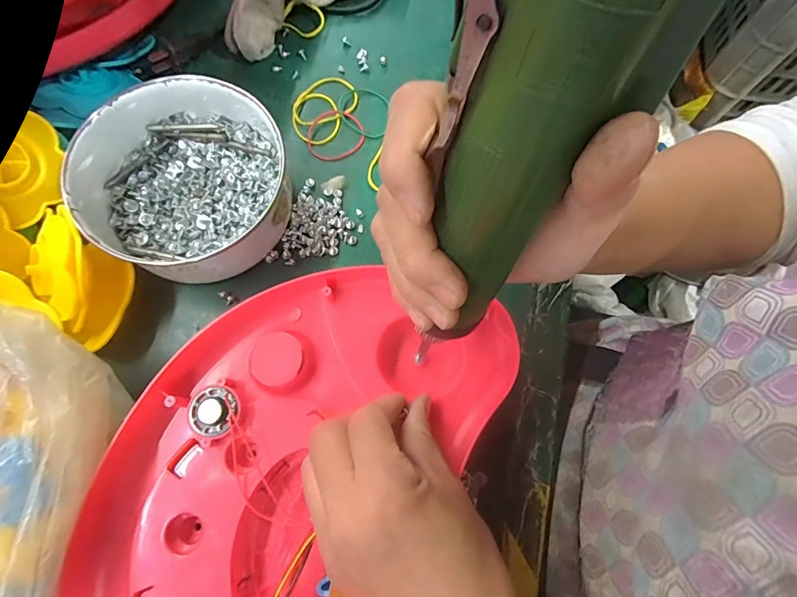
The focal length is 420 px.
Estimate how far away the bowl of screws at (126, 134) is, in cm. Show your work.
Endpoints: (59, 178), (289, 178)
Actual size ≈ 16.6 cm
Size in pixels = 289 - 59 = 230 px
Distance = focal length × actual size / size in pixels = 420 × 16.6 / 230 = 30.3 cm
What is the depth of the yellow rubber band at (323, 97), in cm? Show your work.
Endpoints: (344, 79), (300, 138)
Actual size ≈ 6.4 cm
Size in pixels = √((344 - 300)² + (138 - 79)²) = 74 px
Distance = focal length × actual size / size in pixels = 420 × 6.4 / 74 = 36.3 cm
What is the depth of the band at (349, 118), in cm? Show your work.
Endpoints: (306, 138), (366, 137)
Actual size ≈ 5.0 cm
Size in pixels = √((366 - 306)² + (138 - 137)²) = 60 px
Distance = focal length × actual size / size in pixels = 420 × 5.0 / 60 = 35.0 cm
